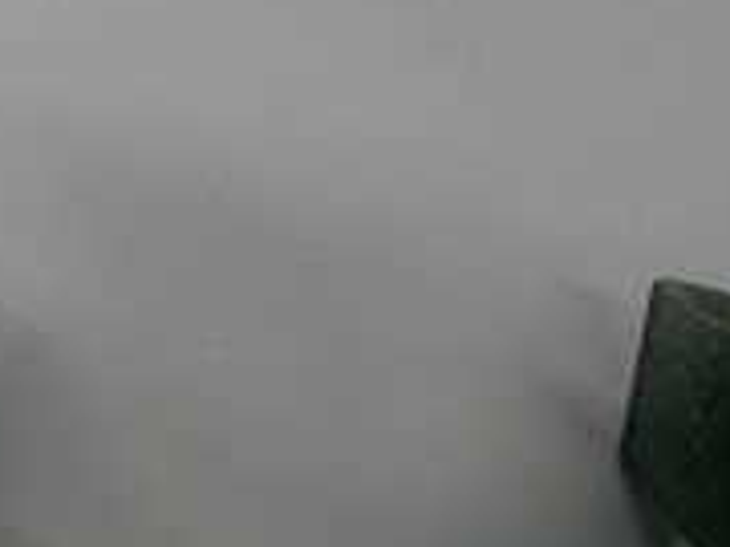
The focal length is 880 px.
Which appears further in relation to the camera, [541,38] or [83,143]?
[541,38]

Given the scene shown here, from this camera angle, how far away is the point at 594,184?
125 mm

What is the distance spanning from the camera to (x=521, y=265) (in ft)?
0.38

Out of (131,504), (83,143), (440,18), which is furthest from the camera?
(440,18)

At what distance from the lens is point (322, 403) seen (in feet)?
0.34

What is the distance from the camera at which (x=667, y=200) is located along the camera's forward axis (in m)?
0.13

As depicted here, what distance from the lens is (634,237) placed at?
0.12 metres

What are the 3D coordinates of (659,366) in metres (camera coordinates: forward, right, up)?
(0.093, 0.028, -0.009)

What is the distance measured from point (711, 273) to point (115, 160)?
0.08 metres

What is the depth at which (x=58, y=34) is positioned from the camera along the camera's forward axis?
123 mm

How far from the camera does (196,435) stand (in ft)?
0.32

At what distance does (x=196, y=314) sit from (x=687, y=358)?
0.05 m

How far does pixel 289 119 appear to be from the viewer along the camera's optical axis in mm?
122

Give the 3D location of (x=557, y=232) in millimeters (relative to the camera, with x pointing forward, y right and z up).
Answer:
(120, 24, 5)

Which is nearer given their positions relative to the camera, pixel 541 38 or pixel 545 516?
pixel 545 516

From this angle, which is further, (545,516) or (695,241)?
(695,241)

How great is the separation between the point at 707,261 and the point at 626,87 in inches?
1.13

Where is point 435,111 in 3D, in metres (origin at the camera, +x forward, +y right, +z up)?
(0.127, 0.009, 0.022)

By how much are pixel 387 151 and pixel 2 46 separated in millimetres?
57

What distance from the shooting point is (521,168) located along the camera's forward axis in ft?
0.41

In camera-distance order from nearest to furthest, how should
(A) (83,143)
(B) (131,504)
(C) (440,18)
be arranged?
(B) (131,504) → (A) (83,143) → (C) (440,18)

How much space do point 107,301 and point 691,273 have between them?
7.4 centimetres

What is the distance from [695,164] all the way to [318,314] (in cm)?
5.8
